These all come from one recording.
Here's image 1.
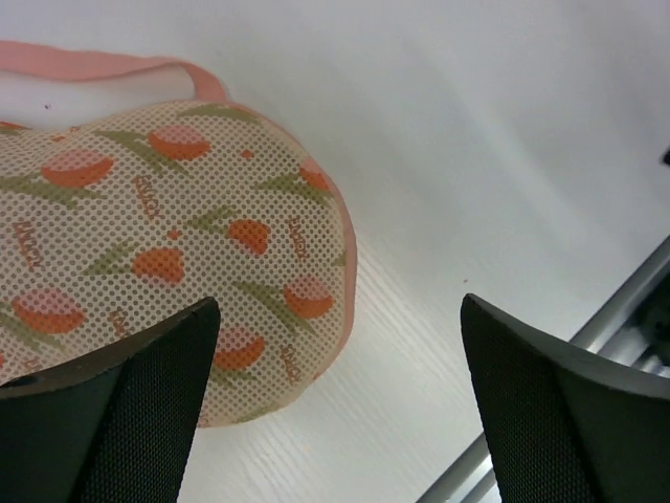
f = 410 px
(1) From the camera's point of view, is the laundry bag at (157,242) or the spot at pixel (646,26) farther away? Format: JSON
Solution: {"value": "spot at pixel (646,26)"}
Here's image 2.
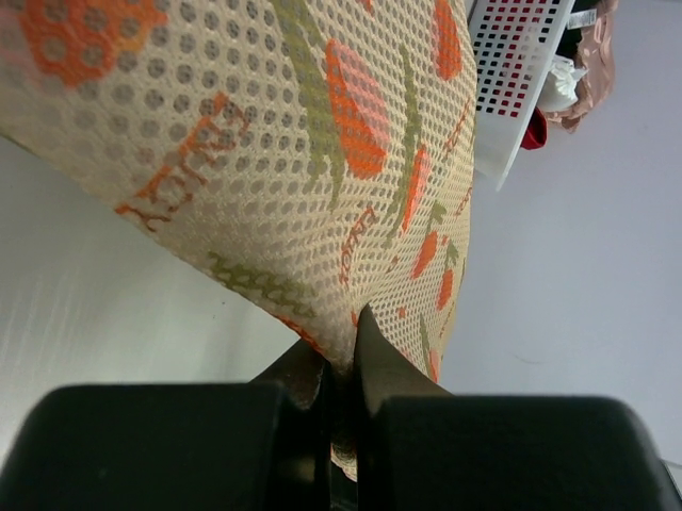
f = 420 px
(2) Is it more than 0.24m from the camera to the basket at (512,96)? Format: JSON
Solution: {"value": true}
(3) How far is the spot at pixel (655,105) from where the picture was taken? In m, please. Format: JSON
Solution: {"value_m": 0.633}
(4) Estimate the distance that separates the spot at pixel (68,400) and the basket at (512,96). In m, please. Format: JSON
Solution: {"value_m": 0.509}
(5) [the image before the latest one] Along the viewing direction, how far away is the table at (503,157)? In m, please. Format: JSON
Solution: {"value_m": 0.303}
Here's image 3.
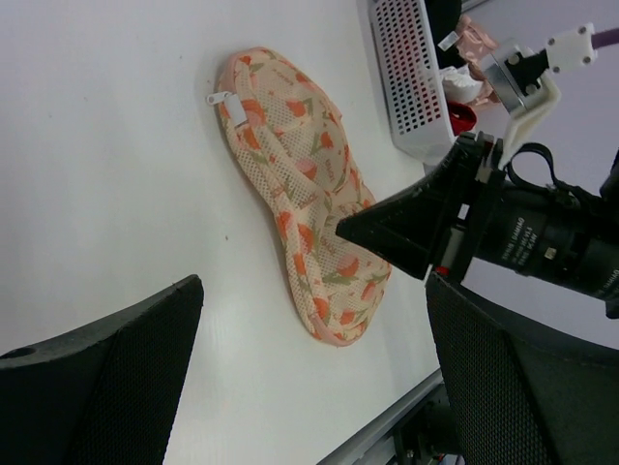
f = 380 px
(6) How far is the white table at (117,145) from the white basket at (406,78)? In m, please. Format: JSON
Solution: {"value_m": 0.522}
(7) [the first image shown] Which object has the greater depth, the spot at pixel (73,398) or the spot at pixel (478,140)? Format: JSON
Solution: {"value": "spot at pixel (478,140)"}
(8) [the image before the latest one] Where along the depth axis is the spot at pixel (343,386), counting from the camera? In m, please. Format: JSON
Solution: {"value_m": 0.090}
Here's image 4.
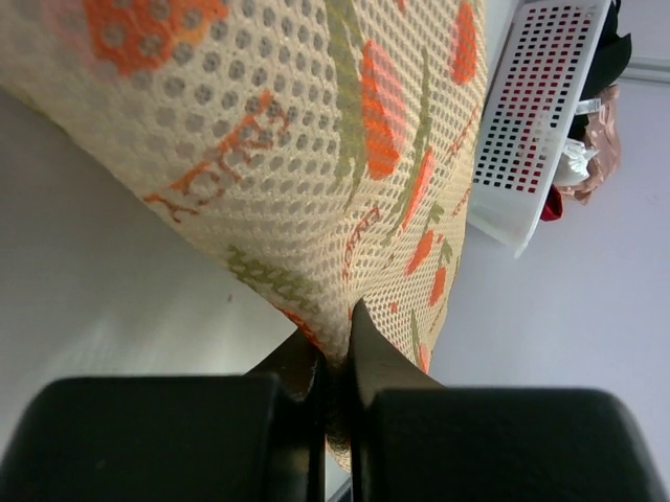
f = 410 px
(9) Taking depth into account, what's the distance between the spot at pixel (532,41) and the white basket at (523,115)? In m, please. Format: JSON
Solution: {"value_m": 0.108}
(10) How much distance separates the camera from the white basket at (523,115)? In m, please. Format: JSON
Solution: {"value_m": 0.511}
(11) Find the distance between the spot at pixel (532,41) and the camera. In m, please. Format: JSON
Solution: {"value_m": 0.530}
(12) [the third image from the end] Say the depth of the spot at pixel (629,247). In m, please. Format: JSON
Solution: {"value_m": 0.642}
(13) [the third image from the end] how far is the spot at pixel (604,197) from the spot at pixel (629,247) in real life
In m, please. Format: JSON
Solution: {"value_m": 0.086}
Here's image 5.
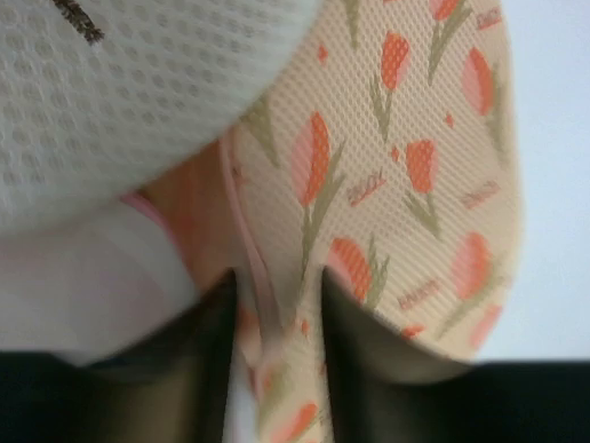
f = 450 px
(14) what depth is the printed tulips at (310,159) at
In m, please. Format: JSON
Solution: {"value_m": 0.157}
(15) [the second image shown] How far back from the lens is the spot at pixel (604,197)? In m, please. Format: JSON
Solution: {"value_m": 0.654}
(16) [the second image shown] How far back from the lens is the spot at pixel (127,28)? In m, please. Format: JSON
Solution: {"value_m": 0.052}
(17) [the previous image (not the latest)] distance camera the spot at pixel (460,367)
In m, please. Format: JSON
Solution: {"value_m": 0.721}
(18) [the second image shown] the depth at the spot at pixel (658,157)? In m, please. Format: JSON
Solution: {"value_m": 0.632}
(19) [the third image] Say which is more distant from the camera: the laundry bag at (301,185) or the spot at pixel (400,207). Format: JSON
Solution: {"value": "laundry bag at (301,185)"}
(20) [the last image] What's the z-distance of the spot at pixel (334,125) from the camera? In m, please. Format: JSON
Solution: {"value_m": 0.160}
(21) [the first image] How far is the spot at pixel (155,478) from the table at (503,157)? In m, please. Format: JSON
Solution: {"value_m": 0.291}
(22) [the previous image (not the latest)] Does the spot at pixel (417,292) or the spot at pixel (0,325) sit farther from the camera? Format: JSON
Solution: {"value": "spot at pixel (417,292)"}
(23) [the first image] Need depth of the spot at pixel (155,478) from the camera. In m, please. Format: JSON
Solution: {"value_m": 0.099}
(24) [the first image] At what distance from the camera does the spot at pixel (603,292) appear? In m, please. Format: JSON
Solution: {"value_m": 0.319}
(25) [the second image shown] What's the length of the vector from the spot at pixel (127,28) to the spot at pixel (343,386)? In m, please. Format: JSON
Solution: {"value_m": 0.074}
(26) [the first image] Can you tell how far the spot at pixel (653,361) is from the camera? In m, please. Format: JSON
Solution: {"value_m": 0.326}
